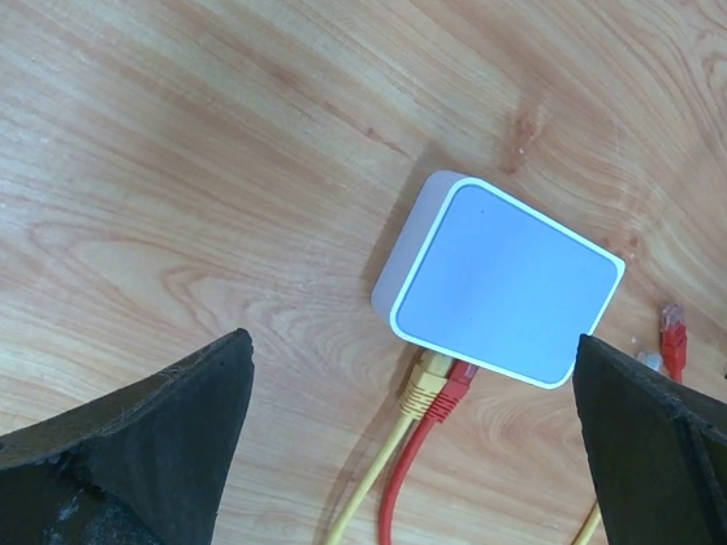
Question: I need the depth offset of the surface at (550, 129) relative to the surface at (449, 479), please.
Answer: -3.9 cm

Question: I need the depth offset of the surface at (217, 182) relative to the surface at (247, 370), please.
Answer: 5.7 cm

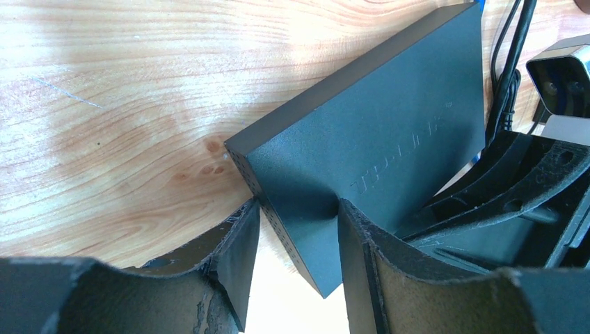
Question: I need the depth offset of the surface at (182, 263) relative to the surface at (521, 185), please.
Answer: -8.5 cm

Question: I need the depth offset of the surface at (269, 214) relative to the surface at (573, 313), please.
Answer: 11.4 cm

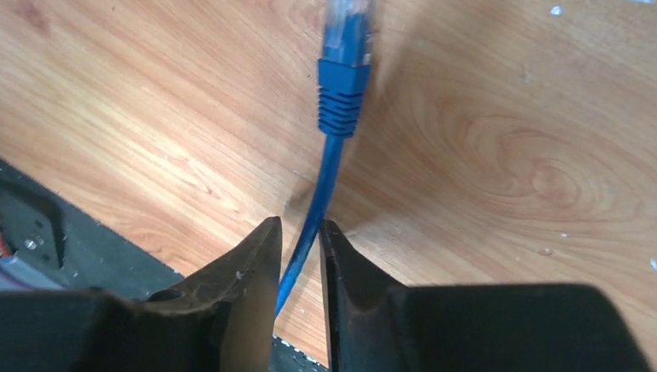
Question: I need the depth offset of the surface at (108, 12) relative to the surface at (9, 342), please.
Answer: 10.0 cm

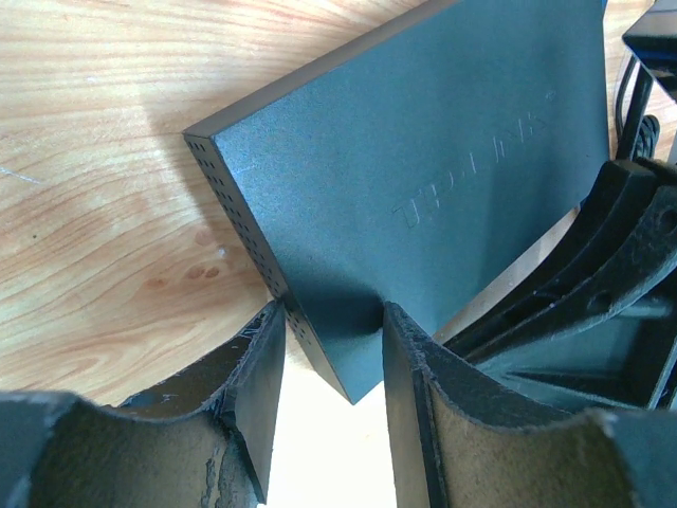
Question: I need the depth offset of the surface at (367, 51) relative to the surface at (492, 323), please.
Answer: -6.0 cm

